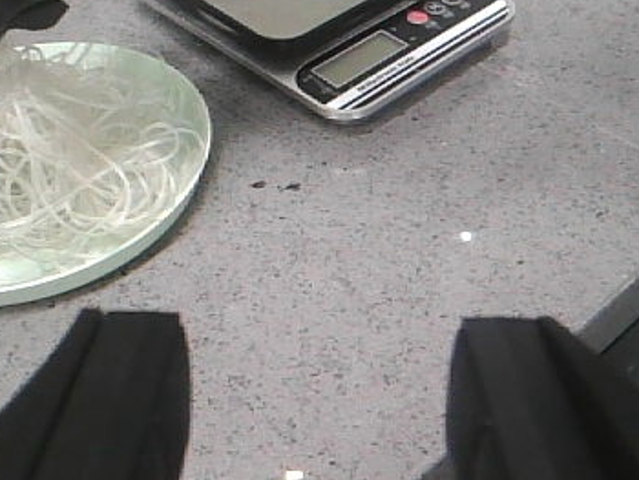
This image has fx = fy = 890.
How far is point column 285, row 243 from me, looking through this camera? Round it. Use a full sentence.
The camera is separated from point column 285, row 243 by 0.41 meters.

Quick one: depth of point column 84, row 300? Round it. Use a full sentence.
Seen from the camera, point column 84, row 300 lies at a depth of 0.40 meters.

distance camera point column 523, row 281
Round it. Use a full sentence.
The distance between the lens and point column 523, row 281 is 0.39 meters.

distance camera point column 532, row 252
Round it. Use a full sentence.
The depth of point column 532, row 252 is 0.40 meters.

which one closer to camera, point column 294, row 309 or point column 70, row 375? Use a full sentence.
Depth-wise, of point column 294, row 309 and point column 70, row 375, the nearer is point column 70, row 375.

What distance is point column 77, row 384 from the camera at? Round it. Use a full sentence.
From where the picture was taken, point column 77, row 384 is about 0.10 meters away.

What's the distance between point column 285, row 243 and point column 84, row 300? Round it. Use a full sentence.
Point column 285, row 243 and point column 84, row 300 are 0.09 meters apart.

